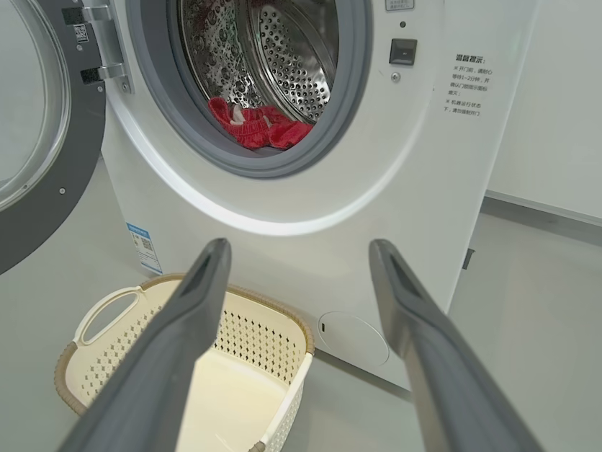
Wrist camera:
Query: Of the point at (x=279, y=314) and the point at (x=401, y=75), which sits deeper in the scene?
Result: Between the point at (x=279, y=314) and the point at (x=401, y=75), the greater distance from the camera belongs to the point at (x=279, y=314).
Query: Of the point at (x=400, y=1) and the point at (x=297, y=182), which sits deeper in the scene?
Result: Between the point at (x=400, y=1) and the point at (x=297, y=182), the greater distance from the camera belongs to the point at (x=297, y=182).
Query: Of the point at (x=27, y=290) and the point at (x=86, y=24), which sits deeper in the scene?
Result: Between the point at (x=27, y=290) and the point at (x=86, y=24), the greater distance from the camera belongs to the point at (x=27, y=290).
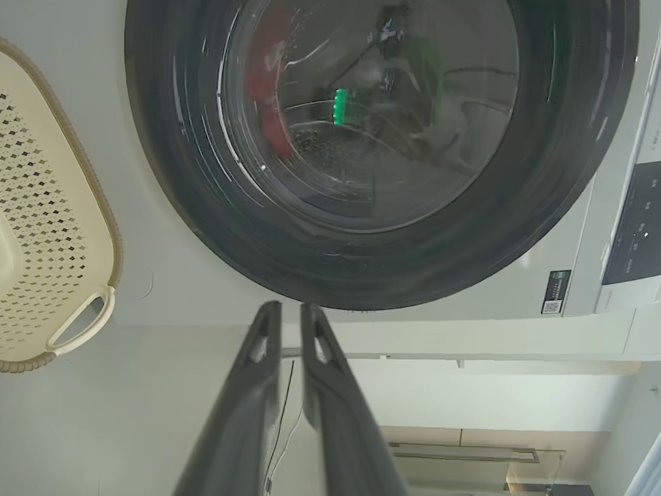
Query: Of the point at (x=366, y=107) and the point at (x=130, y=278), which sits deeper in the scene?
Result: Between the point at (x=366, y=107) and the point at (x=130, y=278), the greater distance from the camera belongs to the point at (x=130, y=278).
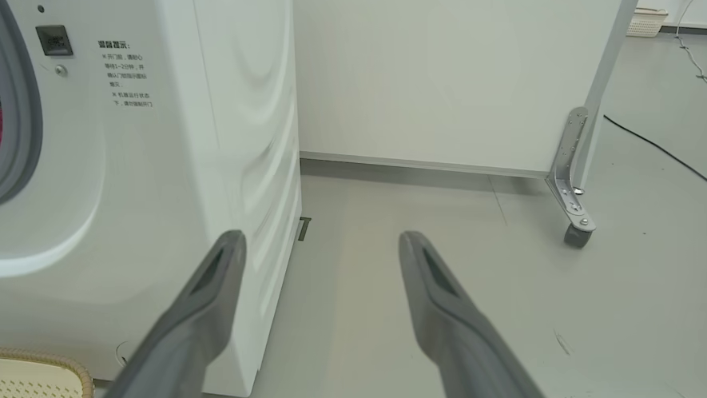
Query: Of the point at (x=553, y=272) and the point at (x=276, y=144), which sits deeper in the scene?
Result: Between the point at (x=553, y=272) and the point at (x=276, y=144), the greater distance from the camera belongs to the point at (x=553, y=272).
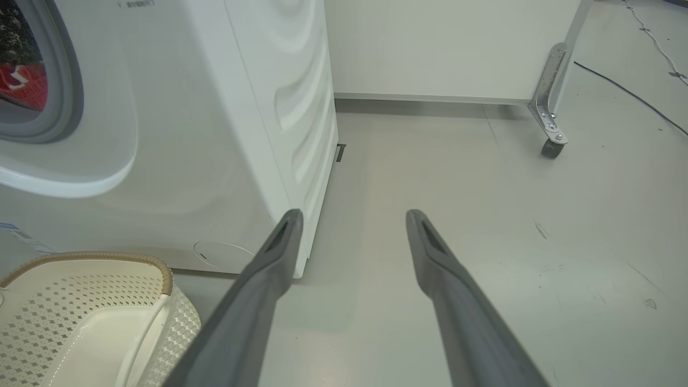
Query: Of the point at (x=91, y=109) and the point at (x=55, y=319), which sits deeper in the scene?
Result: Between the point at (x=91, y=109) and the point at (x=55, y=319), the greater distance from the camera belongs to the point at (x=55, y=319).
